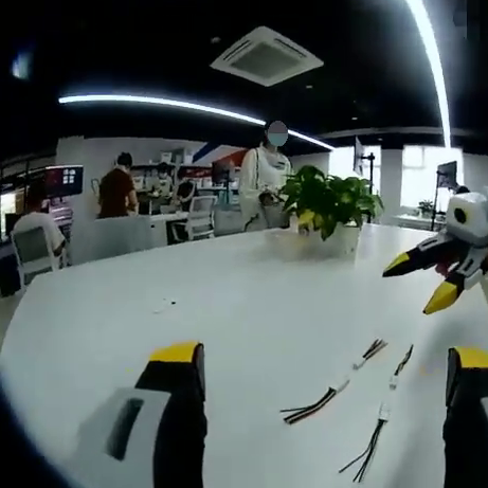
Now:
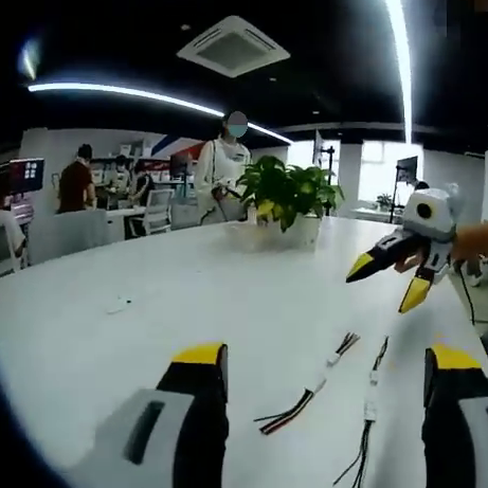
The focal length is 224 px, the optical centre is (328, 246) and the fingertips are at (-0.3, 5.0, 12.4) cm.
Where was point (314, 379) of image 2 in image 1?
[339, 379]
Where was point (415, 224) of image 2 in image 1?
[454, 229]
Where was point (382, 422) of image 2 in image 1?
[396, 424]
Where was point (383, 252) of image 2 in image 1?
[422, 253]
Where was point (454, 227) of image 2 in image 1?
out of view
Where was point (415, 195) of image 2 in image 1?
[453, 199]
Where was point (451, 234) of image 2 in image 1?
out of view
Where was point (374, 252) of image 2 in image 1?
[412, 252]
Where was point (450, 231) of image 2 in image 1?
[487, 236]
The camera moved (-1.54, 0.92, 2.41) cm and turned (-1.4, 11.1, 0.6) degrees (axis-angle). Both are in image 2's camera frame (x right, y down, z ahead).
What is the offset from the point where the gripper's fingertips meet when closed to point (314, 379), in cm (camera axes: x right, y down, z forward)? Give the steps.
Same point in image 1: (339, 379)
Lens distortion: too large to triangulate
Estimated depth ≈ 21.3 cm
Right of the camera ≈ -1.6 cm
Down from the camera ≈ 14.5 cm
Offset = (right, down, depth) − fingertips = (-1.6, 14.5, 21.3) − (-0.3, 5.0, 12.4) = (-1.3, 9.5, 8.9) cm
Between the fingers? no
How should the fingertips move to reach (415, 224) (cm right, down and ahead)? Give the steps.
Same point in image 1: (454, 229)
Lens distortion: too large to triangulate
Estimated depth ≈ 30.8 cm
Right of the camera ≈ 12.6 cm
Down from the camera ≈ -3.1 cm
Offset = (right, down, depth) − fingertips = (12.6, -3.1, 30.8) − (-0.3, 5.0, 12.4) = (12.9, -8.1, 18.4) cm
Between the fingers? no
